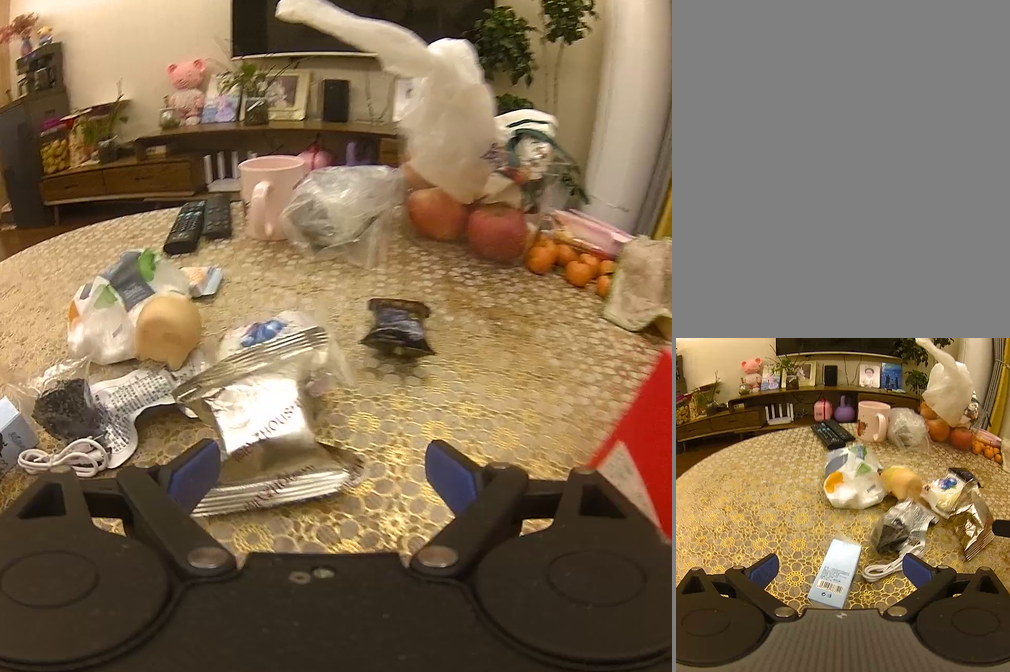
the black snack pack at column 396, row 326 camera depth: 28.9 cm
the cloth at column 657, row 285 rearward offset from the spot at pixel column 289, row 529: 19.8 cm
the spot at pixel column 256, row 245 vs the spot at pixel column 187, row 148 nearer: the spot at pixel column 256, row 245
depth to the silver foil packet at column 266, row 431: 18.6 cm
the spot at pixel column 141, row 442 distance to camera: 22.4 cm
the spot at pixel column 347, row 23 camera range: 25.2 cm
viewer distance to the spot at pixel column 621, row 144: 109.1 cm
